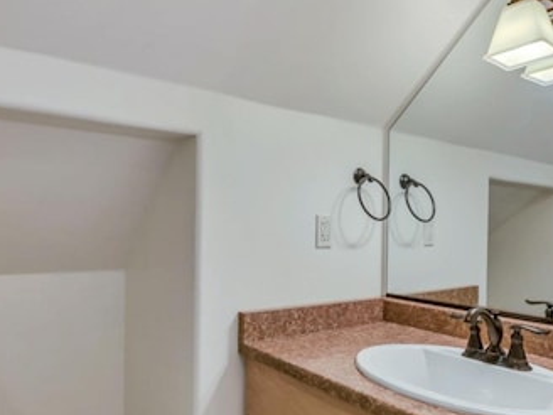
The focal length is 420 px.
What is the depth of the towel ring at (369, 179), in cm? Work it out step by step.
Endpoints: (360, 167), (384, 221)
Physical size ≈ 22.1 cm
Apparent size = √((384 - 360)² + (221 - 167)²) = 59 px
Depth = focal length · physical size / apparent size = 420 · 22.1 / 59 = 157.3 cm
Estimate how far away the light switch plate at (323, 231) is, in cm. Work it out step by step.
Endpoints: (323, 215), (323, 249)
Physical size ≈ 12.2 cm
Apparent size = 249 - 215 = 34 px
Depth = focal length · physical size / apparent size = 420 · 12.2 / 34 = 150.7 cm
